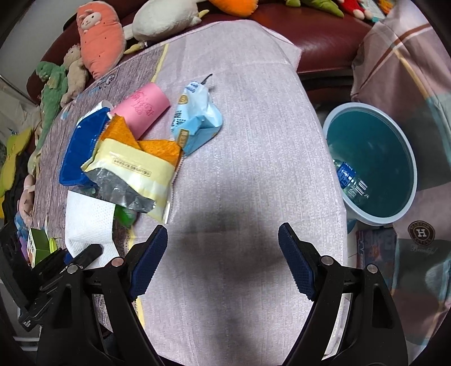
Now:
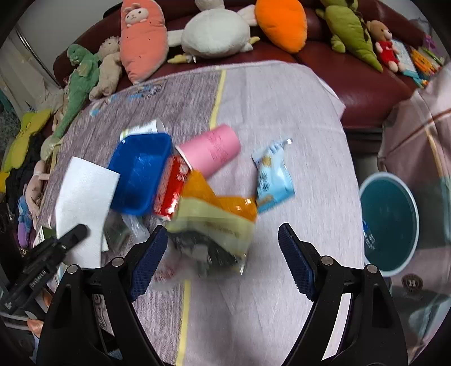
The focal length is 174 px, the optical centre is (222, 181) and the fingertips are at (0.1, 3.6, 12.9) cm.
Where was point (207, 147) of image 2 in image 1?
[131, 104]
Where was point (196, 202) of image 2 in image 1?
[109, 142]
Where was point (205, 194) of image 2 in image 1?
[121, 136]
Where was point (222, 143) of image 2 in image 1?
[145, 97]
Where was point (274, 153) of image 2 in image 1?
[192, 91]
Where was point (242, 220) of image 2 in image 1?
[158, 159]
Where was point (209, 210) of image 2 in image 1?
[117, 148]
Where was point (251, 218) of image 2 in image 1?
[171, 158]
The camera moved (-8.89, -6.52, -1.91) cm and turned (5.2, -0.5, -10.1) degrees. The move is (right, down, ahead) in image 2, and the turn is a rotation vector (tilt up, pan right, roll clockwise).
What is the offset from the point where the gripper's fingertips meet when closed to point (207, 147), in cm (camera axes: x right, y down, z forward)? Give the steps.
Same point in image 1: (131, 104)
Lens distortion: too large to triangulate
Depth ≈ 23.9 cm
Right of the camera = (x - centre x) × depth / focal length = (207 - 222) × 23.9 / 174 = -2.1 cm
Down from the camera = (y - centre y) × depth / focal length = (147 - 181) × 23.9 / 174 = -4.7 cm
From the fingertips = (right, down, depth) - fingertips = (-2.1, -4.7, 23.9) - (0.1, 3.6, 12.9) = (-2.2, -8.3, 11.0) cm
Would the fingertips close on that exact spot? no
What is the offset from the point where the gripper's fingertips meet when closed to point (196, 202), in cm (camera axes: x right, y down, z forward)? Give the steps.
Same point in image 1: (109, 142)
Lens distortion: too large to triangulate
Depth ≈ 18.0 cm
Right of the camera = (x - centre x) × depth / focal length = (196 - 222) × 18.0 / 174 = -2.7 cm
Down from the camera = (y - centre y) × depth / focal length = (202 - 181) × 18.0 / 174 = 2.2 cm
From the fingertips = (right, down, depth) - fingertips = (-2.7, 2.2, 18.0) - (0.1, 3.6, 12.9) = (-2.8, -1.4, 5.1) cm
Would the fingertips close on that exact spot? no
